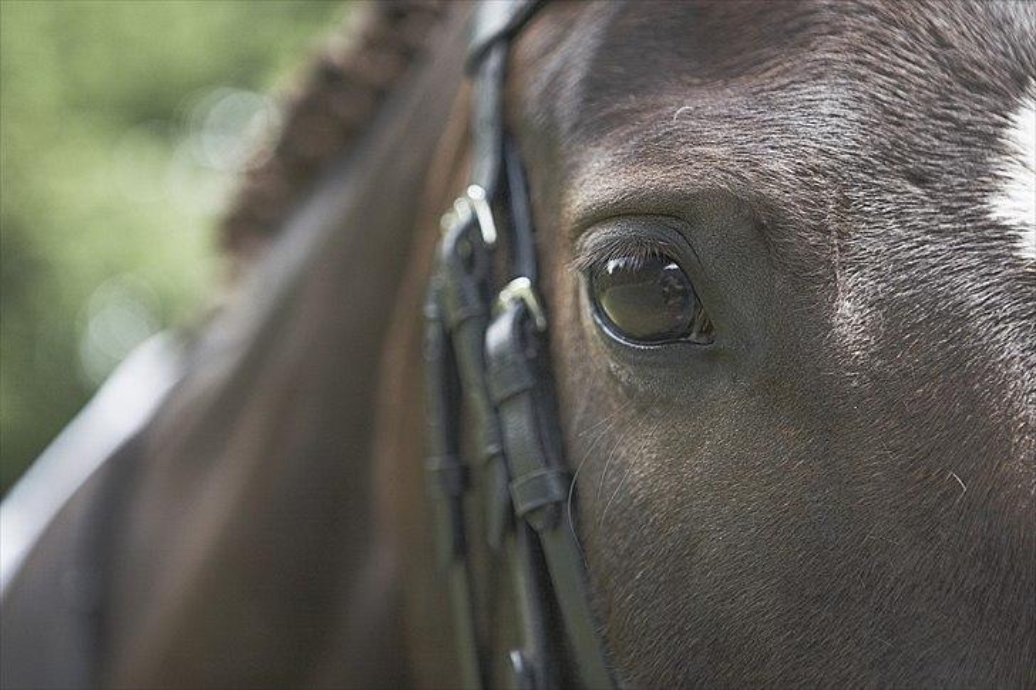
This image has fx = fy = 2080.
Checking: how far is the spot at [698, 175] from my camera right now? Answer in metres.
I'd say 0.575 m.

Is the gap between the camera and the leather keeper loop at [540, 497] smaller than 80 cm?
Yes

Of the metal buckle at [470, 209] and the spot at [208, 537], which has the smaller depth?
Going with the metal buckle at [470, 209].

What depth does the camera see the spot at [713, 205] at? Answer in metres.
I'd estimate 0.572 m.

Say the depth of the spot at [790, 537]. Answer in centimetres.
Its depth is about 55.6 cm.

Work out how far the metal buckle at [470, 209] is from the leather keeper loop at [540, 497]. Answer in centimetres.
Best guess: 10.3 cm.

